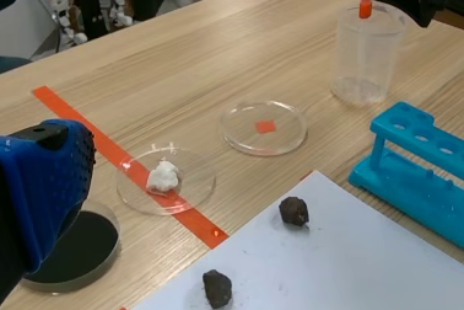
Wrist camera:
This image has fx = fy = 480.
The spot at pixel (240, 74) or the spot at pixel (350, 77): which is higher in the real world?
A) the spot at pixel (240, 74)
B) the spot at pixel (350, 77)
B) the spot at pixel (350, 77)
